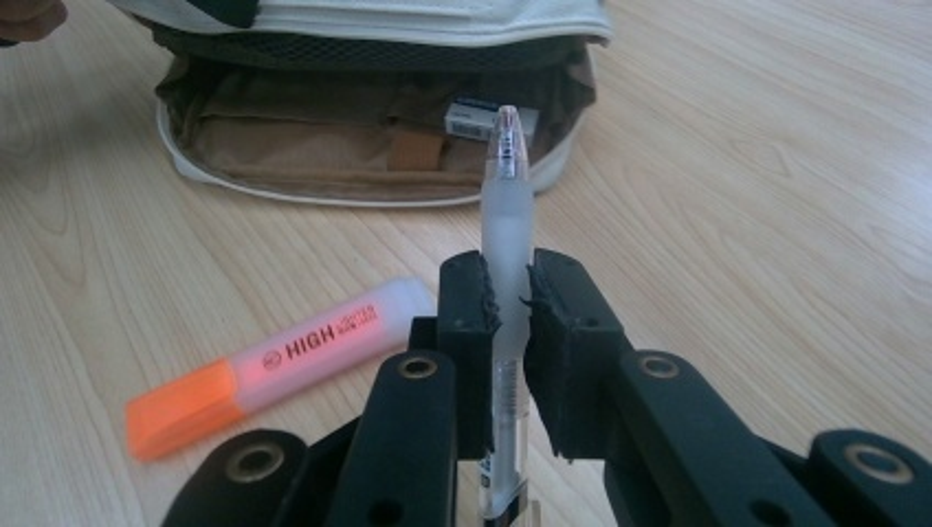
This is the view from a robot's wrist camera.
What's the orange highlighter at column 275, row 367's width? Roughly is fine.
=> It's about 2 cm across.
